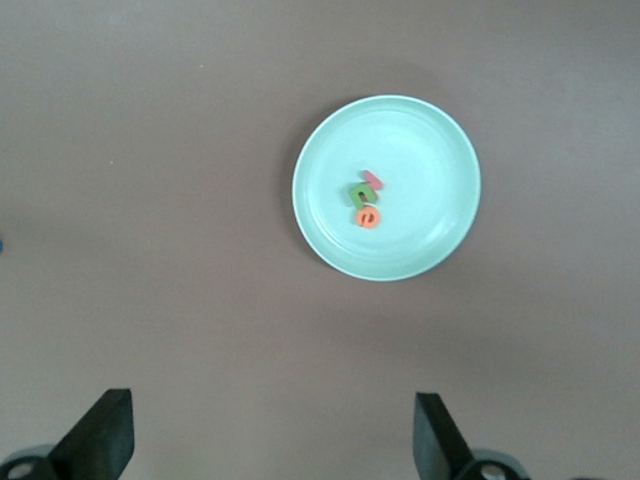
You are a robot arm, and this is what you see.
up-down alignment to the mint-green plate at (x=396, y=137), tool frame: 11.6 centimeters up
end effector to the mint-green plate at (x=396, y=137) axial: 36.1 centimeters
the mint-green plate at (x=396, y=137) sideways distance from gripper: 10.6 centimeters right
